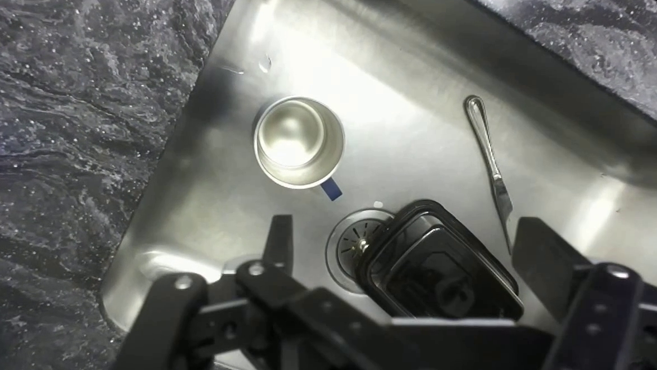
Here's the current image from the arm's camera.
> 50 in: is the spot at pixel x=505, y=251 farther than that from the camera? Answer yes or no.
no
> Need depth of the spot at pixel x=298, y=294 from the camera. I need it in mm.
Maybe 98 mm.
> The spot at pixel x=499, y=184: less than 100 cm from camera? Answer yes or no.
yes
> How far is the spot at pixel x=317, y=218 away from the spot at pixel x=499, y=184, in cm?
Best guess: 23.9 cm.
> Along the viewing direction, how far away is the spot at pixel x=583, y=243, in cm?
55.8 cm from the camera.
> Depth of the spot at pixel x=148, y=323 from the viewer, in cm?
The spot at pixel x=148, y=323 sits about 9.2 cm away.
